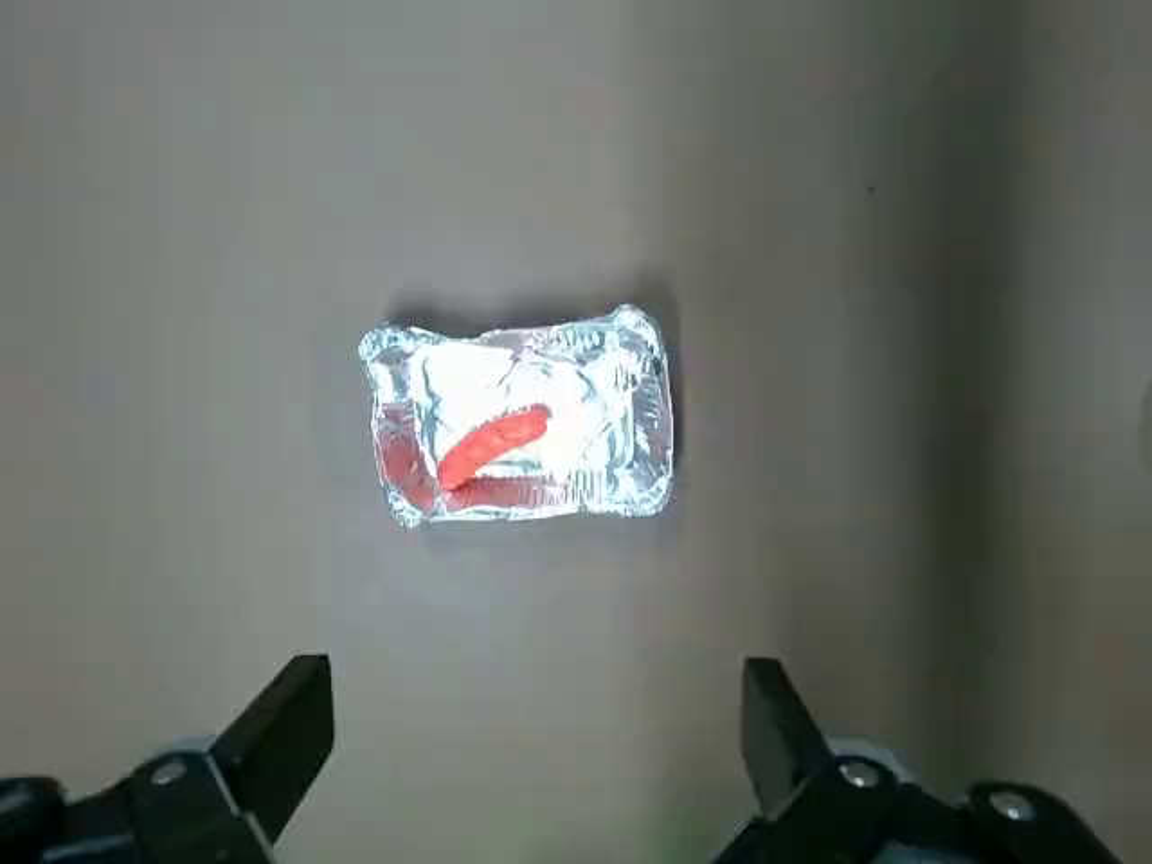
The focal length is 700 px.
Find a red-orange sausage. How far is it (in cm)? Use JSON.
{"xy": [513, 431], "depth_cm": 55.1}
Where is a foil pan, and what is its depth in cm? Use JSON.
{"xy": [594, 373], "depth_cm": 54.3}
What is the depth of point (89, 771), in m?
0.64
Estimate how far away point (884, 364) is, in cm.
54.9
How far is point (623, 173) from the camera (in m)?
0.53
